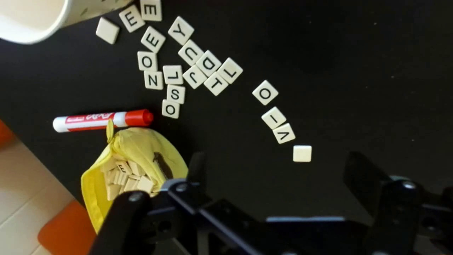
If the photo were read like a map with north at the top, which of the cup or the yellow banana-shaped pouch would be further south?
The yellow banana-shaped pouch.
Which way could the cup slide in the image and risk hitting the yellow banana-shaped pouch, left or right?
Right.
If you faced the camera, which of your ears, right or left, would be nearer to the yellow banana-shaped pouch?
Right.
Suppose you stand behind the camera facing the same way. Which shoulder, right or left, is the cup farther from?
Right.
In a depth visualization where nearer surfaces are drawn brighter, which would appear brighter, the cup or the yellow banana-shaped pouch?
The cup.
